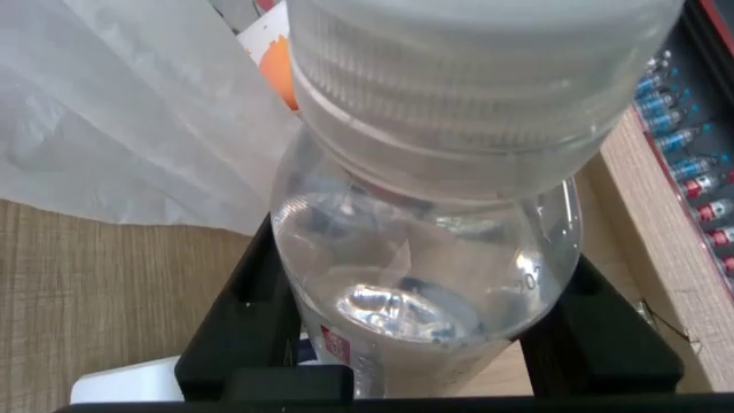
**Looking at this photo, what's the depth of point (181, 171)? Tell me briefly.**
The distance from the camera to point (181, 171) is 208 mm.

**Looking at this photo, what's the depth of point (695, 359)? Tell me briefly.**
The distance from the camera to point (695, 359) is 181 mm.

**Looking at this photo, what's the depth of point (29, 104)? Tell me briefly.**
The distance from the camera to point (29, 104) is 154 mm.

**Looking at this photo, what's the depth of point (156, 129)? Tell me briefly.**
The distance from the camera to point (156, 129) is 193 mm.

